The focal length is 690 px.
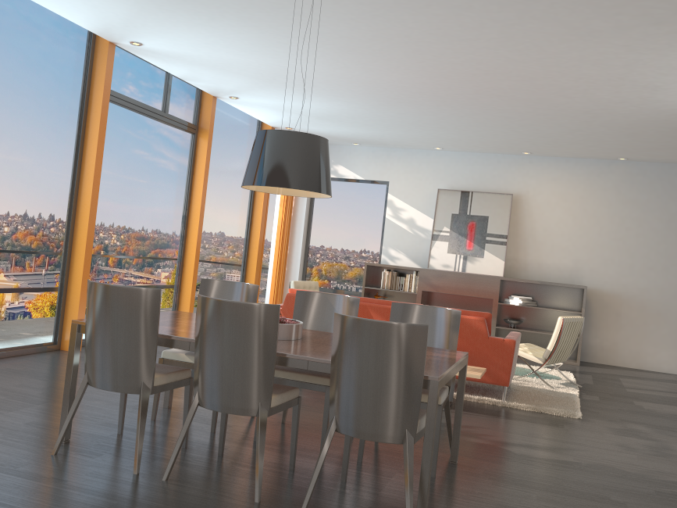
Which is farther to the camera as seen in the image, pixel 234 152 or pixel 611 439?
pixel 234 152

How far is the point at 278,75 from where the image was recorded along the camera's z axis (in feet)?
25.0

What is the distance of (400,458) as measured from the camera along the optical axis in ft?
14.6

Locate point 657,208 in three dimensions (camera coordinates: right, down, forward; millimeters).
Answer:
(4848, -695, 10518)

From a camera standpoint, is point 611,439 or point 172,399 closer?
point 172,399

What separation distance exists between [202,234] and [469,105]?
401 cm

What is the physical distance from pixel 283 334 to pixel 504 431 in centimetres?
233

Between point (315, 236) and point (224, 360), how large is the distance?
8773mm

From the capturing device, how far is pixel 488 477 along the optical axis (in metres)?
4.26

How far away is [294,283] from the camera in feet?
30.6

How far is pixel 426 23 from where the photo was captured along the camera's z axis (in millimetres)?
5452

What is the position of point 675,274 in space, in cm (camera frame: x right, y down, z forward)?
(506, 31, 1042)

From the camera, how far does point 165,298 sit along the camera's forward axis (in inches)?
348

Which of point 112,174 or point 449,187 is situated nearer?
point 112,174

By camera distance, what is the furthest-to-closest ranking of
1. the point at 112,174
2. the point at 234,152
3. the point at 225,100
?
the point at 234,152 → the point at 225,100 → the point at 112,174

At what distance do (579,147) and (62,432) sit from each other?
27.2 ft

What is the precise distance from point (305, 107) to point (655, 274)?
585 cm

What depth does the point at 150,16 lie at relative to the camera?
600cm

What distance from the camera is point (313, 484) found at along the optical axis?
3379 millimetres

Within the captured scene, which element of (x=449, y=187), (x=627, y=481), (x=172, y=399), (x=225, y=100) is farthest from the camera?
(x=449, y=187)

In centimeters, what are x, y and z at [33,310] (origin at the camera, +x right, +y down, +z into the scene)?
(-291, 54, 661)

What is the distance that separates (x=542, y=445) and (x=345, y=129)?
640 cm

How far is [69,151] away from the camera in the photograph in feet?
22.5
